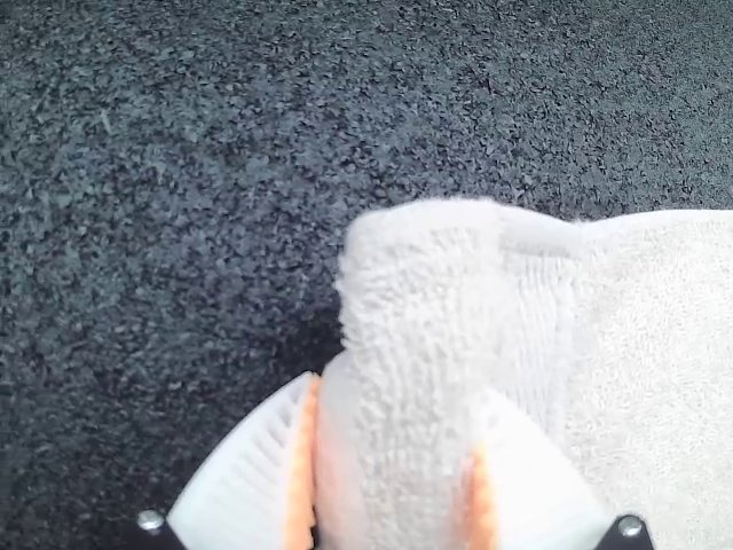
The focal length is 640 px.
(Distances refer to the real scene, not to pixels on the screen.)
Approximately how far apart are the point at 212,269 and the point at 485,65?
0.282 ft

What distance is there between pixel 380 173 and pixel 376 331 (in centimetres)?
3.8

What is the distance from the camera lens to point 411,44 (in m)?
0.144

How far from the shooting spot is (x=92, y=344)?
0.103 meters

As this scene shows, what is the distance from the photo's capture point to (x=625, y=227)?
0.149m

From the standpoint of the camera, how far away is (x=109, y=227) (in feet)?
0.357

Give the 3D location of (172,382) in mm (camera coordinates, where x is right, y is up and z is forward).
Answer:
(-42, -18, 108)

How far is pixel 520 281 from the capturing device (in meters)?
0.132

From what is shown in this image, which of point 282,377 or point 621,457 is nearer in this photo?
point 282,377

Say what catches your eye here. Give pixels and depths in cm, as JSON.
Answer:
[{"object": "towel", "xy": [653, 344], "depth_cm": 14.5}]

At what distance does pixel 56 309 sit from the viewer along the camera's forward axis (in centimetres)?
10.2

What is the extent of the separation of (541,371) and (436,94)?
0.223 feet

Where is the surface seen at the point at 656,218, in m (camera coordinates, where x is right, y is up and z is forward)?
(0.069, 0.018, 0.156)

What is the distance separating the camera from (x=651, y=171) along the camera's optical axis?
0.549 ft

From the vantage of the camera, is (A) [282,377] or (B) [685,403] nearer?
(A) [282,377]

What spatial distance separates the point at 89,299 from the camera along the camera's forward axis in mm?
105

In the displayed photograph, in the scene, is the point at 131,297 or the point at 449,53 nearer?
the point at 131,297

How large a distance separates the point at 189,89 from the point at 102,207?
0.032 metres
